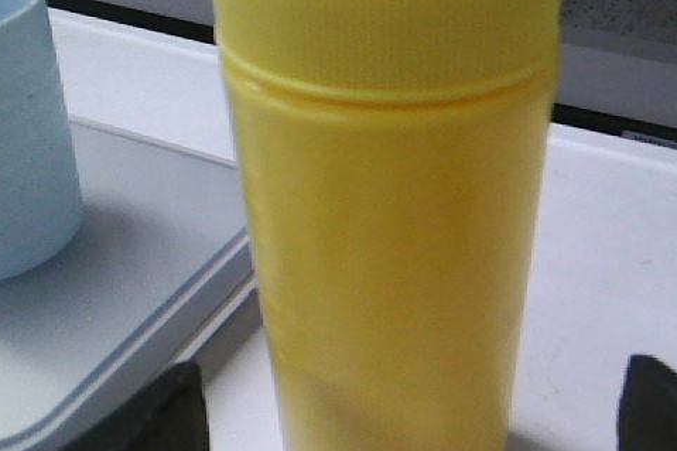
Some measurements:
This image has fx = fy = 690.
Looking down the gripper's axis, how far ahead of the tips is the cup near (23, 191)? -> 0.105 meters.
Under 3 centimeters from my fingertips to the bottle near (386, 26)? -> No.
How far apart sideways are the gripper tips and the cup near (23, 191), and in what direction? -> Left by 0.123 meters.
